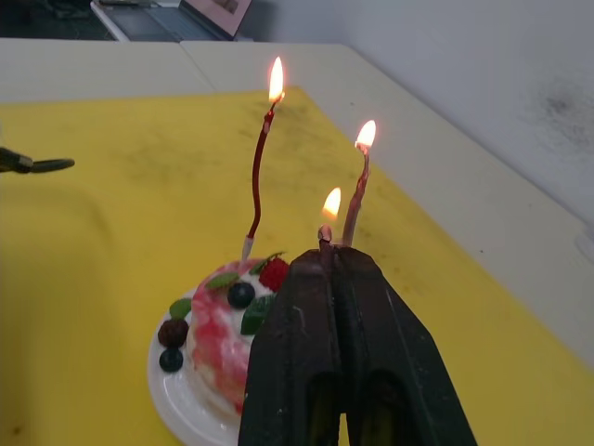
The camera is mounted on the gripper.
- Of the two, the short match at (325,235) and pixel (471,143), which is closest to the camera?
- The short match at (325,235)
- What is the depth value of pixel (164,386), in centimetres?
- 20.8 centimetres
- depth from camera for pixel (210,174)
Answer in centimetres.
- 36.9 centimetres
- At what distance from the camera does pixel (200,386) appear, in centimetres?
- 19.8 centimetres
